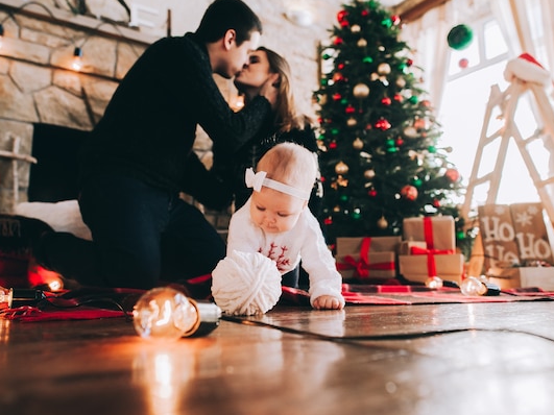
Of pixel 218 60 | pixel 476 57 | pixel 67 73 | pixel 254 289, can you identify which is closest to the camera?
pixel 254 289

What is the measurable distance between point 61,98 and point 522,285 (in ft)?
9.81

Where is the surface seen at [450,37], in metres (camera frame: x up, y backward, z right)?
(1.14, -2.85, 1.16)

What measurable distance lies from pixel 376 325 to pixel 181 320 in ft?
1.11

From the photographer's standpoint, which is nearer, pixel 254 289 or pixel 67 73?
pixel 254 289

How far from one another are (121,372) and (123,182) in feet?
3.32

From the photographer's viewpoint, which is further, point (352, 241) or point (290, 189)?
point (352, 241)

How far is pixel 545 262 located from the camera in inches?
93.0

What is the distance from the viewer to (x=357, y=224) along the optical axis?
108 inches

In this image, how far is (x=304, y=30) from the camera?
13.8 feet

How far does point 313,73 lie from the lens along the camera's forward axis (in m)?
4.21

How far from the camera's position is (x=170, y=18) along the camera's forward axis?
339cm

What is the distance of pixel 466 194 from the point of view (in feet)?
9.22

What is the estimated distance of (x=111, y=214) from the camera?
1279mm

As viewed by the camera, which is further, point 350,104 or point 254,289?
point 350,104

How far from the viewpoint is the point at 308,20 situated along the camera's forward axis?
4.14 m

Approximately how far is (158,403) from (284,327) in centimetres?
38

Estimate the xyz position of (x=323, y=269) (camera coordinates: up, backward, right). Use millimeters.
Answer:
(-160, -1105, 121)

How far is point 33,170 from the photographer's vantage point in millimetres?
2918

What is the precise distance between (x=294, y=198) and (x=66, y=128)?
2.47 metres

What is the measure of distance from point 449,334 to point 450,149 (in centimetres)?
254

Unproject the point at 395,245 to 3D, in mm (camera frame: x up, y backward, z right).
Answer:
(-222, -2491, 693)

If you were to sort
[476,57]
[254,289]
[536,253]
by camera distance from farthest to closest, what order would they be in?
1. [476,57]
2. [536,253]
3. [254,289]
